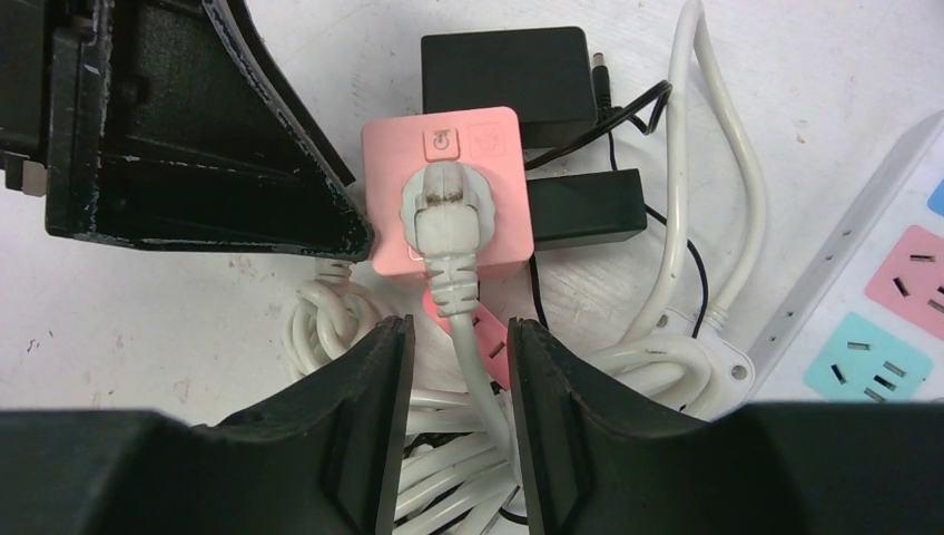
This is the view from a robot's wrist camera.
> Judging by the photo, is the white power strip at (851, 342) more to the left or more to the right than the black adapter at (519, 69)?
right
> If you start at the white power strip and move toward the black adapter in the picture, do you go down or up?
up
